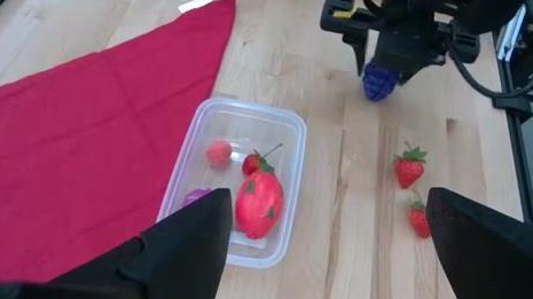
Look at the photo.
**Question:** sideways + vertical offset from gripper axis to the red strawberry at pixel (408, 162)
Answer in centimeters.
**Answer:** right: 11.7 centimeters, then down: 11.4 centimeters

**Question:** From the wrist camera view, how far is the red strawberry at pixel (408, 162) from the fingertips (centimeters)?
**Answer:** roughly 34.6 centimeters

